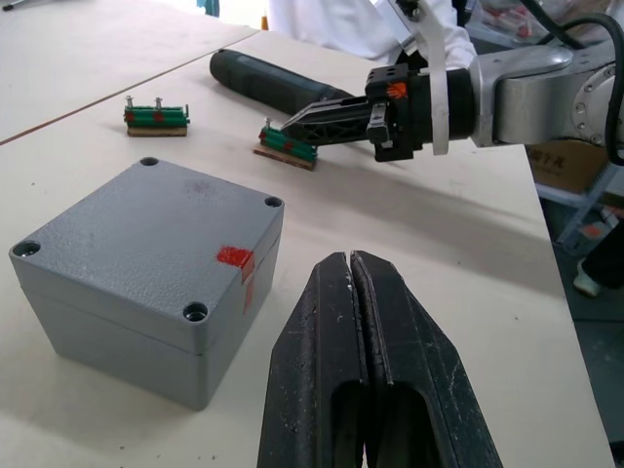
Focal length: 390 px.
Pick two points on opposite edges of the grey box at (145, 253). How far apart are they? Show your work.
Actual size ≈ 9.2 cm
Endpoints: (100, 368), (181, 166)
Apparent size = sqrt((181 - 100)^2 + (368 - 166)^2) = 218 px
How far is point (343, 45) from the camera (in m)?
0.930
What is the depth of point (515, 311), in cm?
22.9
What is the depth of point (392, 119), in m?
0.265
